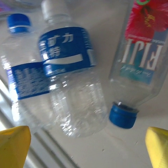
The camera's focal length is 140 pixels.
Am I to the right of the Fiji bottle at (146, 52), meaning I should slide left?
Answer:
no
displacement to the blue-labelled bottle at (69, 80), fingertip origin, gripper axes
Measure in inches.
Answer:
left 0.8, up 0.3, forward 2.6
If we only count the gripper's forward direction, how far is the Fiji bottle at (146, 52) from the fingertips? Measure in inches.
Answer:
2.3
